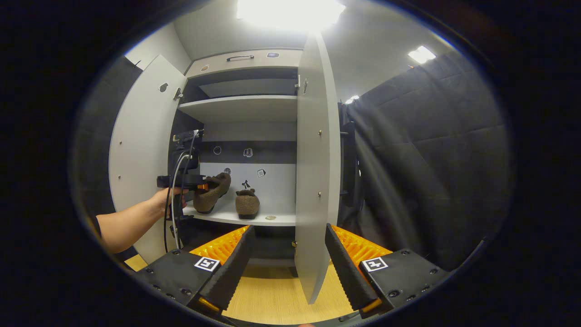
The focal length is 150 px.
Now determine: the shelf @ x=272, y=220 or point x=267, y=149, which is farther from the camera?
point x=267, y=149

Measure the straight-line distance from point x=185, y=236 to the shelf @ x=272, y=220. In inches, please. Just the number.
16.4

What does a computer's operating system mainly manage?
Its hardware and software resources.

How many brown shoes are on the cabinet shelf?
Two shoes.

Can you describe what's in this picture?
A fisheye view shows an open pale cabinet with brown shoes on a shelf, a person's arm reaching in from the left with a device, and black and orange gripper jaws at the bottom.

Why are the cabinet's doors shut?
They aren't shut; the cabinet's doors are open.

